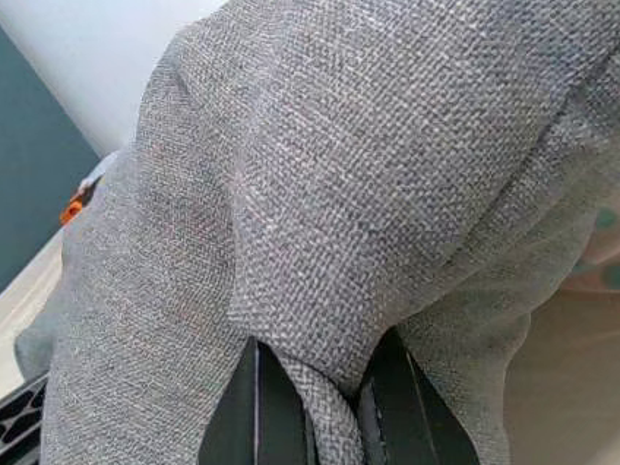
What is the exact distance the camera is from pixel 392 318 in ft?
0.267

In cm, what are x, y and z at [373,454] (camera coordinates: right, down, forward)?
(0.7, 2.6, 7.2)

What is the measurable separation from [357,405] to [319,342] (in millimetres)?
10

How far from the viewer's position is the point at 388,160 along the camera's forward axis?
0.257 ft

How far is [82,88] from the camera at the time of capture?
100.5 cm

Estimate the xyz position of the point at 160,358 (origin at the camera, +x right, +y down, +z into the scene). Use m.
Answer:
(-0.029, 0.025, 0.115)

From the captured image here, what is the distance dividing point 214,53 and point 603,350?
0.212 meters

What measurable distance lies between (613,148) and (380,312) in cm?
4.3

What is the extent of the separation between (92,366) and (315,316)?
0.068 m

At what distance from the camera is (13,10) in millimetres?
939

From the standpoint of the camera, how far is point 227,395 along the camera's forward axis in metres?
0.077

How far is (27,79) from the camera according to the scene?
0.975 metres

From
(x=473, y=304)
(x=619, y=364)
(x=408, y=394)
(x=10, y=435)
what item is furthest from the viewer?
(x=619, y=364)

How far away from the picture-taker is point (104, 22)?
0.927 m

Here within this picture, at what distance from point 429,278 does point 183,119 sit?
66mm

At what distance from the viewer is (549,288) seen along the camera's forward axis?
0.432ft

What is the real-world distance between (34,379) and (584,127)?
0.185 meters

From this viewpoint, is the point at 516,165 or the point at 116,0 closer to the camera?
the point at 516,165

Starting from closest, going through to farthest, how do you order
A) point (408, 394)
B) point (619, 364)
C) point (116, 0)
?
point (408, 394), point (619, 364), point (116, 0)

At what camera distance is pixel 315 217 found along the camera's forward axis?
0.260 ft

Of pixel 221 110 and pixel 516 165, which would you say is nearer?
pixel 516 165

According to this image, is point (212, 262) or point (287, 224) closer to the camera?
point (287, 224)

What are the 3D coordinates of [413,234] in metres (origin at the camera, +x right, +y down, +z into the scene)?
(0.013, 0.000, 0.078)
